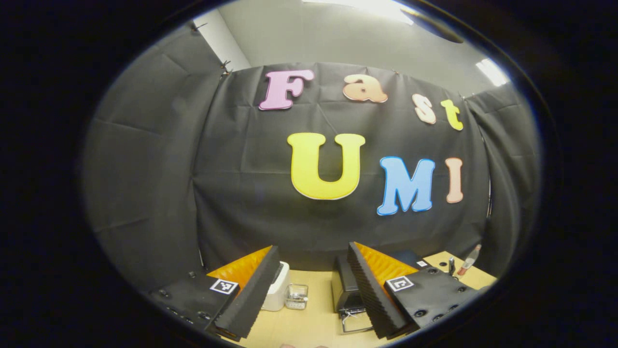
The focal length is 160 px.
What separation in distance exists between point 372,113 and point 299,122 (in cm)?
37.6

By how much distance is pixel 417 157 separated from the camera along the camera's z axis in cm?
66.6

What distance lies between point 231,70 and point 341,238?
1.39 m

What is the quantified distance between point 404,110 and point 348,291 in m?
0.97

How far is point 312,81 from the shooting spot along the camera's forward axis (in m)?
0.70

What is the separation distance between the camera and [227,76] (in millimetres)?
709

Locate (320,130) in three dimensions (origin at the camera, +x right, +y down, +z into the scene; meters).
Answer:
(0.051, -0.245, 0.689)

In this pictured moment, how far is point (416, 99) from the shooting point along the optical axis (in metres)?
0.67

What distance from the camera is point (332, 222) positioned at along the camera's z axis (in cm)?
66.5

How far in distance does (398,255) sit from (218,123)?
1141 mm

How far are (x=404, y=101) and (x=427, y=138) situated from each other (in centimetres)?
28.0

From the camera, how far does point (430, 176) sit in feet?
2.13

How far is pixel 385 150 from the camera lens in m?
0.67

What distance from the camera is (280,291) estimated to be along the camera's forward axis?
0.37 m

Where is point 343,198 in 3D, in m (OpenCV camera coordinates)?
(0.150, 0.107, 0.663)

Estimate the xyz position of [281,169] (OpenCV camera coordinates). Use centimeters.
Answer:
(-12.3, -3.6, 67.8)

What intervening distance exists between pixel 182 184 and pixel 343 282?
0.82 meters

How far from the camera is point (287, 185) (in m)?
0.67
